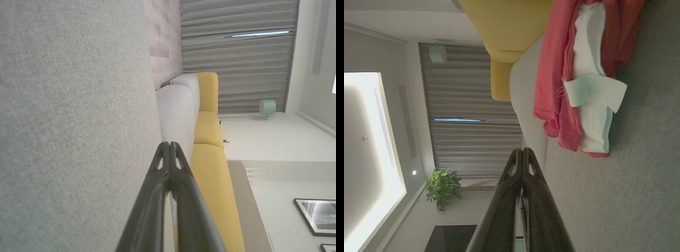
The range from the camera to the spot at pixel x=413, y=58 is 3.39 metres.
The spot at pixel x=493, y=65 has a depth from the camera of 2.75 metres.
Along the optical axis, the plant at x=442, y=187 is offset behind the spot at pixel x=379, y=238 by 0.72 metres.
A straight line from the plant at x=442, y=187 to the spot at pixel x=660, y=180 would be 3.66 metres long.
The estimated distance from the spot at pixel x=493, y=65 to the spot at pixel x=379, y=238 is 3.22 metres.
